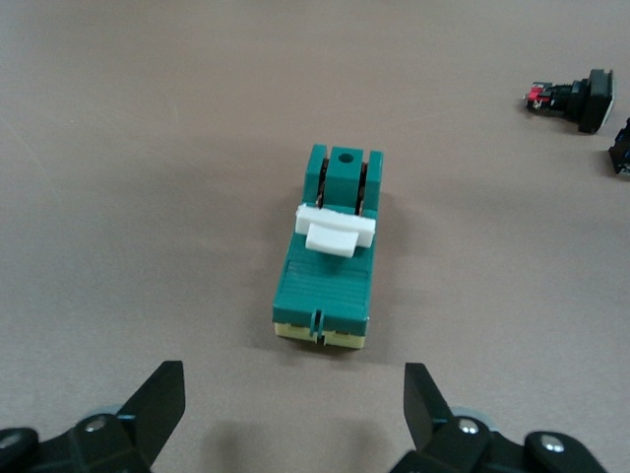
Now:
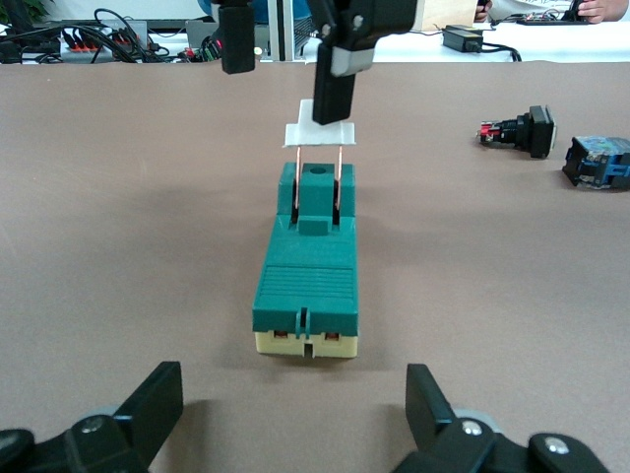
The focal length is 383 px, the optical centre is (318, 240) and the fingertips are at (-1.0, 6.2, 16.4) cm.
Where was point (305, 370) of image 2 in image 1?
[316, 356]
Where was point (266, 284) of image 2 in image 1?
[286, 280]
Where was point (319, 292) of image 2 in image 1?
[334, 294]
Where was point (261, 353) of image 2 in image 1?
[279, 335]
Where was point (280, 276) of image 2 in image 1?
[300, 273]
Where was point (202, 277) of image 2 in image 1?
[229, 250]
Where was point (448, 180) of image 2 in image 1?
[482, 155]
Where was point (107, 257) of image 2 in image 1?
[140, 221]
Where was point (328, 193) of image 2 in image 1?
[353, 186]
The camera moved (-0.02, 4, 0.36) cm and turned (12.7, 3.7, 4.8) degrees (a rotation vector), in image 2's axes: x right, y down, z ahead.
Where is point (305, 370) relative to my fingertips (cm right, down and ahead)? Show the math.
Same point in image 1: (316, 356)
Lens distortion: small
Without the rotation = (316, 356) rotated by (-12.7, -3.7, -4.8) degrees = (304, 458)
Parallax in y = 458 − 370 = 88 px
Pixels from centre = 458 − 240 = 218 px
Depth = (focal length × move down − pixels from centre × move ahead) / parallax = (383 × 4 − 218 × 0.36) / 88 = (1532 − 78.48) / 88 = 1453.52 / 88 = 16.5 cm
Right of the camera = (x − centre x) × depth / focal length = (305 − 318) × 16.5 / 383 = -0.6 cm
Down from the camera = (y − centre y) × depth / focal length = (370 − 240) × 16.5 / 383 = 5.6 cm
From the fingertips = (right, down, depth) − fingertips = (-0.6, 5.6, 16.5) − (-1.0, 6.2, 16.4) = (0.4, -0.6, 0.1) cm
Would closing now pinch that exact spot? yes
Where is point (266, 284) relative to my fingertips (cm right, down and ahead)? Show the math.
Same point in image 1: (286, 280)
Lens distortion: small
Without the rotation = (286, 280) rotated by (-12.7, -3.7, -4.8) degrees = (266, 374)
Parallax in y = 374 − 284 = 90 px
Pixels from centre = 374 − 240 = 134 px
Depth = (focal length × move down − pixels from centre × move ahead) / parallax = (383 × 4 − 134 × 0.36) / 90 = (1532 − 48.24) / 90 = 1483.76 / 90 = 16.5 cm
Right of the camera = (x − centre x) × depth / focal length = (266 − 318) × 16.5 / 383 = -2.2 cm
Down from the camera = (y − centre y) × depth / focal length = (284 − 240) × 16.5 / 383 = 1.9 cm
From the fingertips = (right, down, depth) − fingertips = (-2.2, 1.9, 16.5) − (-1.0, 6.2, 16.4) = (-1.2, -4.3, 0.1) cm
Would closing now pinch that exact spot? no
